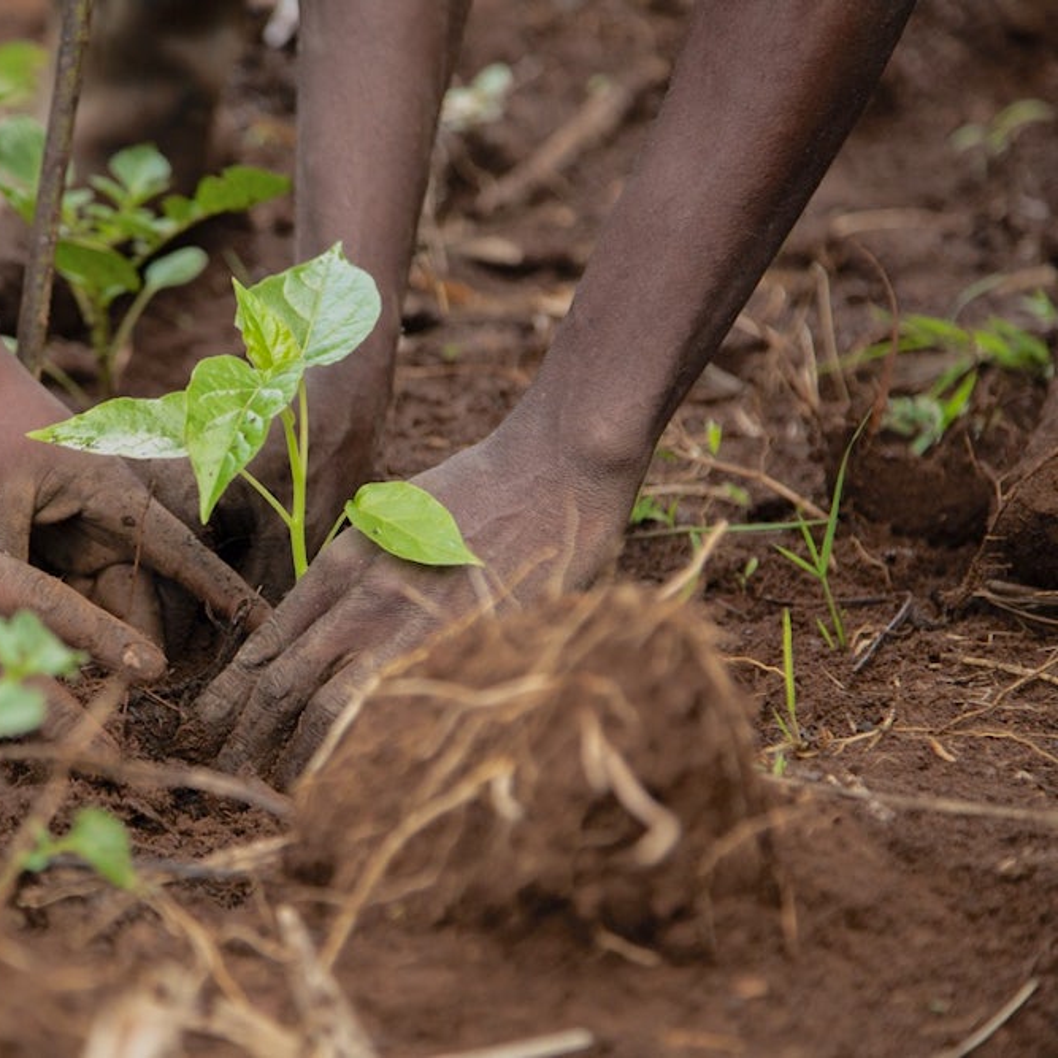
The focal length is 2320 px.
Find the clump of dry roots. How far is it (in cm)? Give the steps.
Pixel: (540, 776)
Opposite edges: (302, 828), (749, 728)
Size in pixels = sqrt((749 - 302)^2 + (828 - 728)^2) = 458 px
Physical size: about 13.0 cm
Distance = focal length * physical size / size in pixels = 2320 * 13.0 / 458 = 65.9 cm
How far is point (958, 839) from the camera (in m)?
0.74
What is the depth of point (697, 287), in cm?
84.0
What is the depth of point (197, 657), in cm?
91.0
